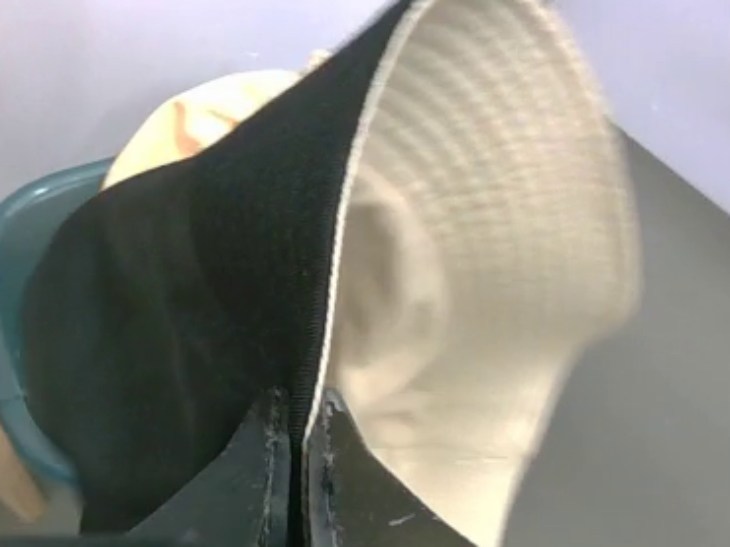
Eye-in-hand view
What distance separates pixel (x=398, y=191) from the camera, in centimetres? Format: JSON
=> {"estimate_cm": 20.7}
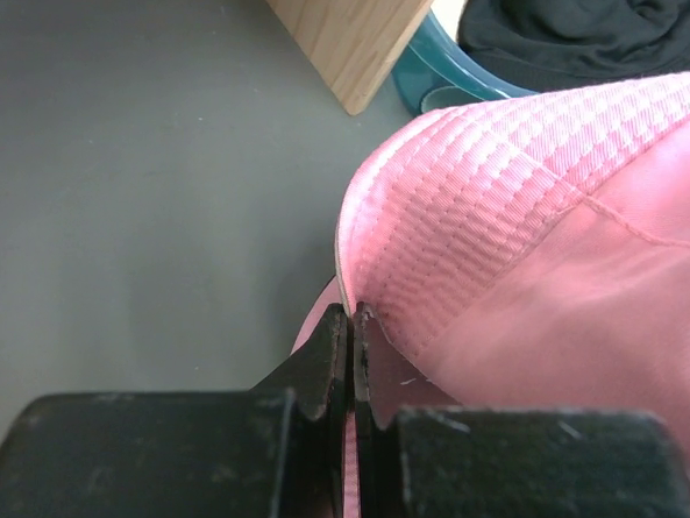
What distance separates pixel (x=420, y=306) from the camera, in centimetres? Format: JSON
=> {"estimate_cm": 17.4}
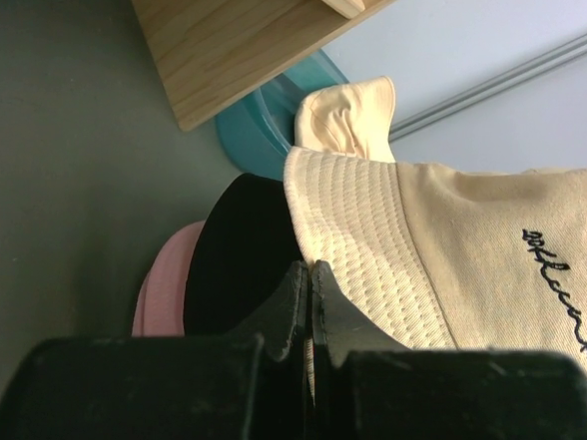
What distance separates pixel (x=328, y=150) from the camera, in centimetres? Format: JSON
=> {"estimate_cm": 61.2}
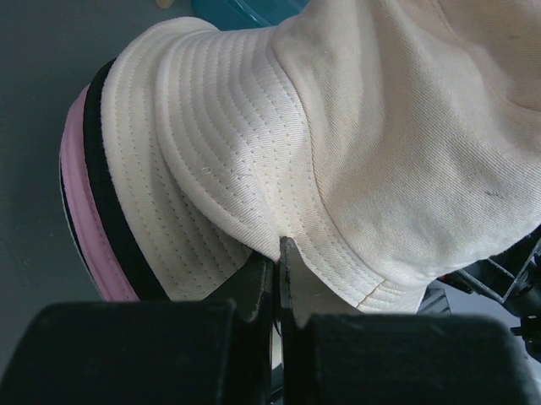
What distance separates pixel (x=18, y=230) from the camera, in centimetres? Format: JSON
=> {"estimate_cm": 24.6}
